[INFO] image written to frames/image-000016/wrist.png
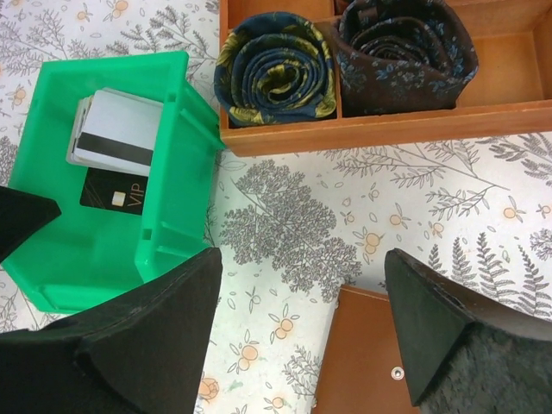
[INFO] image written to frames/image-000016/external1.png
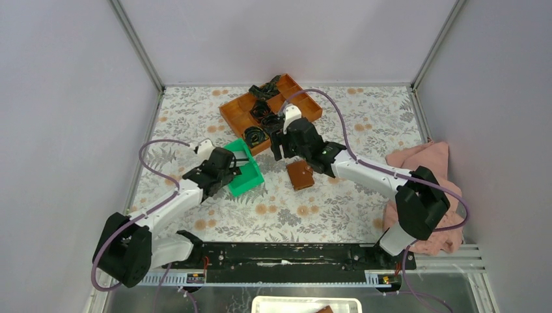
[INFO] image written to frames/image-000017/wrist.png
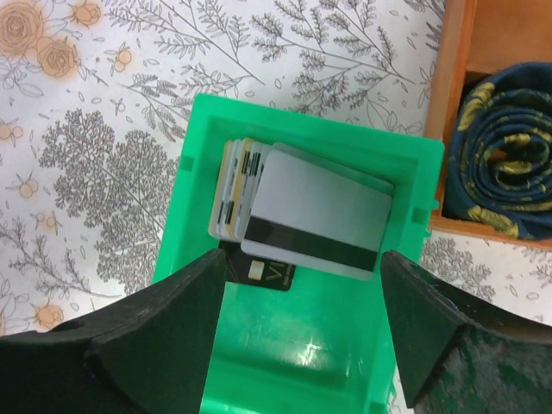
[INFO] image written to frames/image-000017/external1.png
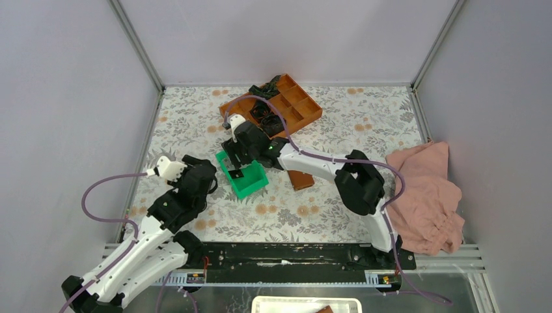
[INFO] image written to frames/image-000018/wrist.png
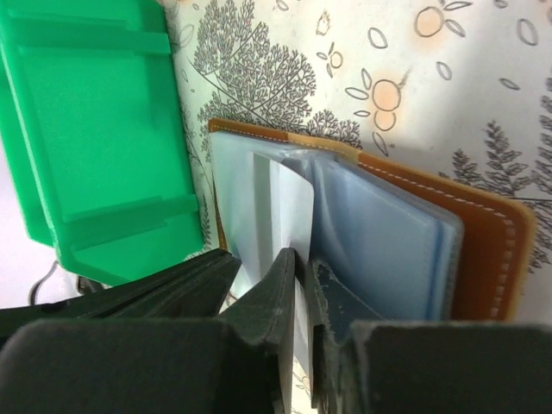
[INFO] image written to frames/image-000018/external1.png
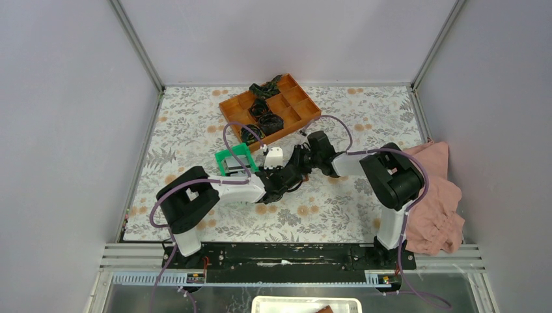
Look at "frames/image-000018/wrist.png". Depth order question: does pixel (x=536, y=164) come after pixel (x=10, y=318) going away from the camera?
no
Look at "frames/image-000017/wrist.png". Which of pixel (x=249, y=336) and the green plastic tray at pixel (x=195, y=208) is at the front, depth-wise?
green plastic tray at pixel (x=195, y=208)
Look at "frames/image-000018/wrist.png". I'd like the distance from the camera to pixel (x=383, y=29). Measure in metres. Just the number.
0.114
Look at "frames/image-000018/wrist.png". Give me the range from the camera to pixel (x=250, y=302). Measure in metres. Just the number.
0.089
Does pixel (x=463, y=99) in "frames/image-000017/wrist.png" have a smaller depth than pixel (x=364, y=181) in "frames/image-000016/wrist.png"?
yes
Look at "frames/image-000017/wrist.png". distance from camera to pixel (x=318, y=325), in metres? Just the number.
0.244
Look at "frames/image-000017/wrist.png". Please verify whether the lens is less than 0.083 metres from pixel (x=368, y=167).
no
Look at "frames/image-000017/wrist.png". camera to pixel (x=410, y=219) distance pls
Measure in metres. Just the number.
0.163
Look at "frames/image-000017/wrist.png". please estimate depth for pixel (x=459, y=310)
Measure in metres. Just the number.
0.080
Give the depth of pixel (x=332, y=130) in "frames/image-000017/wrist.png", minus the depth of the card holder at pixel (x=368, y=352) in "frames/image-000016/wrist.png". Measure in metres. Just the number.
-0.091
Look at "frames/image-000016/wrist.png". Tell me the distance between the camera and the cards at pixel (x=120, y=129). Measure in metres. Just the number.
0.286
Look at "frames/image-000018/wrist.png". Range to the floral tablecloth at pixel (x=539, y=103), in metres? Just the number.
0.086
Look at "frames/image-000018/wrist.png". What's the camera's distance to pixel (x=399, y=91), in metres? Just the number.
0.114
